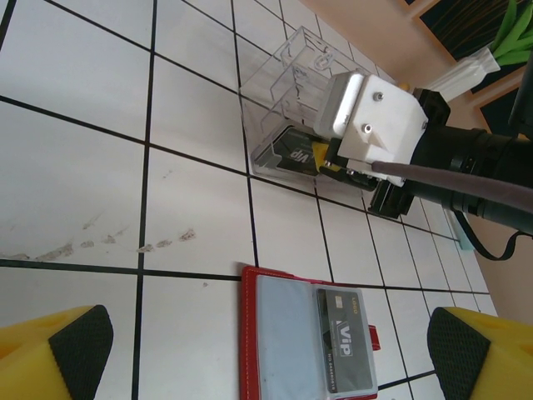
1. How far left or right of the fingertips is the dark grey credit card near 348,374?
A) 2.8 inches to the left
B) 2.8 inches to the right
B)
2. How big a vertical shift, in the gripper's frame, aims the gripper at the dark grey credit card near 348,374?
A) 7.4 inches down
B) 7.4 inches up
A)
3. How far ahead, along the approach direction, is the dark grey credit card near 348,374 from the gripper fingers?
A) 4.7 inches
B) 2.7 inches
A)
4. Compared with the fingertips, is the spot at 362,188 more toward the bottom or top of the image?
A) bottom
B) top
B)
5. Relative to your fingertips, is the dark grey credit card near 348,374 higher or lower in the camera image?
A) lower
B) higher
A)
